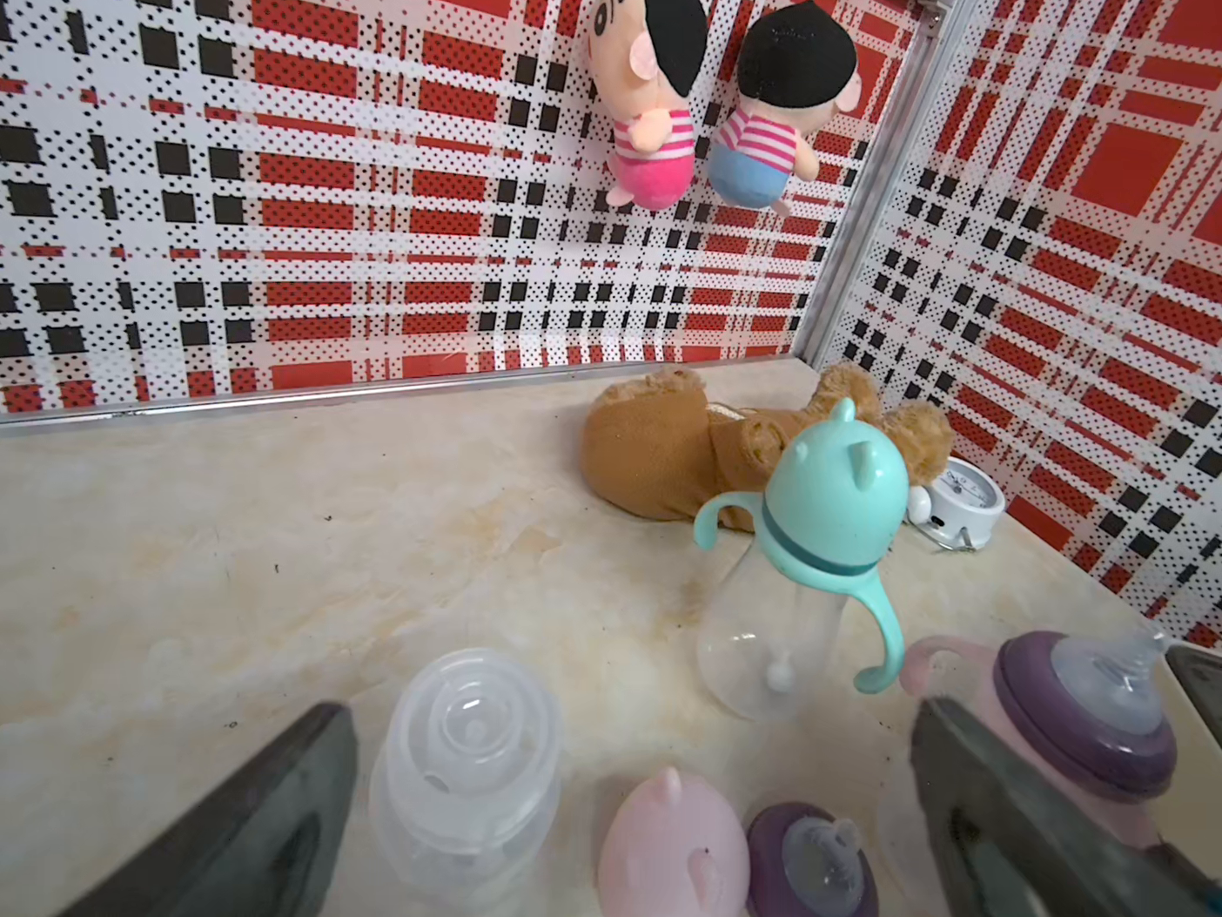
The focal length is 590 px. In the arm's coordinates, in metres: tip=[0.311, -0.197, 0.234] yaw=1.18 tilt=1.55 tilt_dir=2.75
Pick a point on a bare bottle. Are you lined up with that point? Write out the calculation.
Bare bottle: at (464, 768)
Spot straight below the gripper: below the image
Gap right in the image ≈ -0.028 m
Gap up in the image ≈ 0.040 m
Image right, in the arm's axes = (cos(yaw), sin(yaw)) = (cos(1.18), sin(1.18)) = (0.381, 0.925)
Image up, in the arm's axes = (-sin(yaw), cos(yaw)) = (-0.925, 0.381)
Move = gap right × image right + gap up × image up = -0.028 × (0.381, 0.925) + 0.040 × (-0.925, 0.381) = (-0.048, -0.011) m
Target = tip + move = (0.311, -0.197) + (-0.048, -0.011) = (0.263, -0.208) m
Distance to move = √((-0.048)² + (-0.011)²) = 0.049 m
Lined up (within 0.02 m)? 0.049 ≥ 0.02, so no
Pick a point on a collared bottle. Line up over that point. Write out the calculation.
Collared bottle: at (1078, 715)
Spot straight below the gripper: below the image
Gap right in the image ≈ 0.204 m
Gap up in the image ≈ 0.091 m
Image right, in the arm's axes = (cos(yaw), sin(yaw)) = (cos(1.18), sin(1.18)) = (0.381, 0.925)
Image up, in the arm's axes = (-sin(yaw), cos(yaw)) = (-0.925, 0.381)
Move = gap right × image right + gap up × image up = 0.204 × (0.381, 0.925) + 0.091 × (-0.925, 0.381) = (-0.006, 0.223) m
Target = tip + move = (0.311, -0.197) + (-0.006, 0.223) = (0.305, 0.026) m
Distance to move = √((-0.006)² + 0.223²) = 0.223 m
Lined up before the move (within 0.02 m)? 0.223 ≥ 0.02, so no
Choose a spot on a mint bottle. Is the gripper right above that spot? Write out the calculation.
Mint bottle: at (826, 507)
Spot straight below the gripper: below the image
Gap right in the image ≈ 0.114 m
Gap up in the image ≈ 0.170 m
Image right, in the arm's axes = (cos(yaw), sin(yaw)) = (cos(1.18), sin(1.18)) = (0.381, 0.925)
Image up, in the arm's axes = (-sin(yaw), cos(yaw)) = (-0.925, 0.381)
Move = gap right × image right + gap up × image up = 0.114 × (0.381, 0.925) + 0.170 × (-0.925, 0.381) = (-0.114, 0.170) m
Target = tip + move = (0.311, -0.197) + (-0.114, 0.170) = (0.197, -0.027) m
Distance to move = √((-0.114)² + 0.170²) = 0.205 m
Lined up (within 0.02 m)? 0.205 ≥ 0.02, so no
